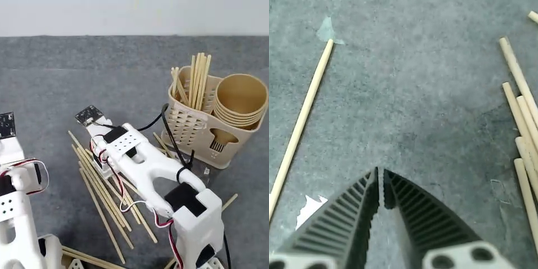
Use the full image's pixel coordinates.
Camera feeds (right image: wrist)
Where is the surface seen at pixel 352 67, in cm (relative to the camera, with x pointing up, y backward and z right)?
(5.0, -18.8, -3.8)

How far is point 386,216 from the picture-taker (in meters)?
0.182

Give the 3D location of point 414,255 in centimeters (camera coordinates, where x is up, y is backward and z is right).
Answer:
(-3.8, -8.0, 0.3)

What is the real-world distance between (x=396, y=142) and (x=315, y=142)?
0.060 metres

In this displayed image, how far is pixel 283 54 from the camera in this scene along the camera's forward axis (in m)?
0.189

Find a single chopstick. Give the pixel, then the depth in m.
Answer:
[299, 128], 0.185 m

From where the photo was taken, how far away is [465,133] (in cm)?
18.5

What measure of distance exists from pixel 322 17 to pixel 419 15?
0.239 ft

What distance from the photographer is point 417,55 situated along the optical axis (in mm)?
188

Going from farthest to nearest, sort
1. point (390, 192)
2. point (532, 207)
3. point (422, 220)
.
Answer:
point (532, 207) → point (390, 192) → point (422, 220)

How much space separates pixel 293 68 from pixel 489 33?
148 millimetres

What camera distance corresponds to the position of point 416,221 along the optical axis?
9.3 cm

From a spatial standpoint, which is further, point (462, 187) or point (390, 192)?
point (462, 187)

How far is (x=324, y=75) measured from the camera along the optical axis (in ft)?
0.618

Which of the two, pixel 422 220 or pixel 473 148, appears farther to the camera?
pixel 473 148

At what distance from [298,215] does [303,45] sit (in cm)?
12.6

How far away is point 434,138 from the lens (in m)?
0.185

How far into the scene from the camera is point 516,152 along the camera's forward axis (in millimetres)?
183
